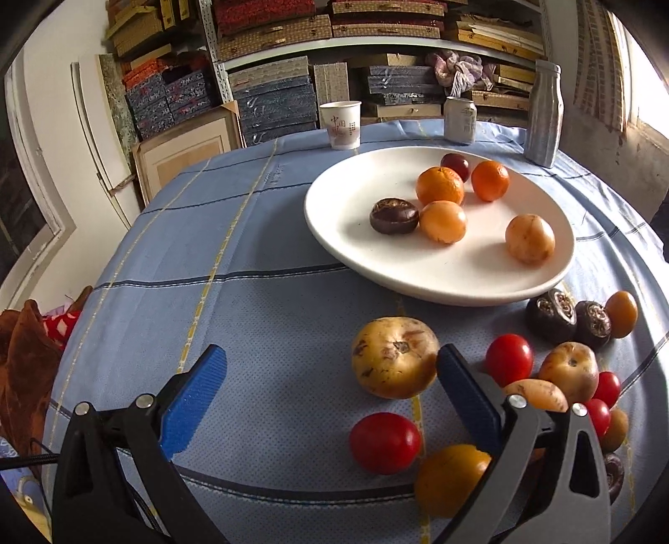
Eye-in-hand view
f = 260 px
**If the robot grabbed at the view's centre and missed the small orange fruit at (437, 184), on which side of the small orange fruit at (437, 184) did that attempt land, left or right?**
Left

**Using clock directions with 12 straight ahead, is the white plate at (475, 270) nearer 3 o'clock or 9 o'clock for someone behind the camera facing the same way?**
3 o'clock

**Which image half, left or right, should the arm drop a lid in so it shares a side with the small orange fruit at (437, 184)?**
Right

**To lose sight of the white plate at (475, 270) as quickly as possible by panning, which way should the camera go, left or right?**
Left

